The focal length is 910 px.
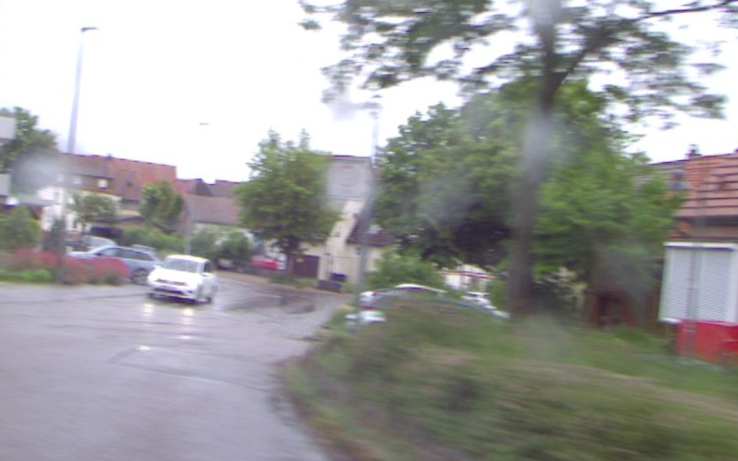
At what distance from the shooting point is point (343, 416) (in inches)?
310

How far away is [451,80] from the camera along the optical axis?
14552 mm

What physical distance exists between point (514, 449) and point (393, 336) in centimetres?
252

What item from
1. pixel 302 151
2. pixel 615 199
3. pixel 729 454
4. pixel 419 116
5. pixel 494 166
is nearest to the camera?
pixel 729 454

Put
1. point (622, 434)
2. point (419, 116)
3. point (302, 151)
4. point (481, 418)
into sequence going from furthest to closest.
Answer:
point (302, 151) → point (419, 116) → point (481, 418) → point (622, 434)

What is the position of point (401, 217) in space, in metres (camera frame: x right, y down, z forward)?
(2.02, -0.83, 60.68)

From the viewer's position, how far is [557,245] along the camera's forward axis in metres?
36.6

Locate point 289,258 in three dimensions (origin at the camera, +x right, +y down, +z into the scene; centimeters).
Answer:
(-602, 201, 6792)

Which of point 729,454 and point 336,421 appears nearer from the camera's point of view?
point 729,454

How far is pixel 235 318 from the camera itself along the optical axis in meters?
26.9

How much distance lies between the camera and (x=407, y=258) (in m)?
50.8

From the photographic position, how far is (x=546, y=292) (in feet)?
149

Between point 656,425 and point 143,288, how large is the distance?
32436 mm

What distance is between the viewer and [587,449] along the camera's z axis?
16.5ft

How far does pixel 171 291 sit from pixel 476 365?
24588mm

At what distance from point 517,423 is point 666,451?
3.63ft

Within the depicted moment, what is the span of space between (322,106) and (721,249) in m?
16.7

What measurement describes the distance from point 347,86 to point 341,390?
552cm

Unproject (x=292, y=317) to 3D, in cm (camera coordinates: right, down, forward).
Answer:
(-282, 301, 3285)

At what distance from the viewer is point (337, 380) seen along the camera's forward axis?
30.1ft

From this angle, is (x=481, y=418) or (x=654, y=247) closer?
(x=481, y=418)

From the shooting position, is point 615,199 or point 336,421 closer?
point 336,421

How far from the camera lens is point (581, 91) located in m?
13.9
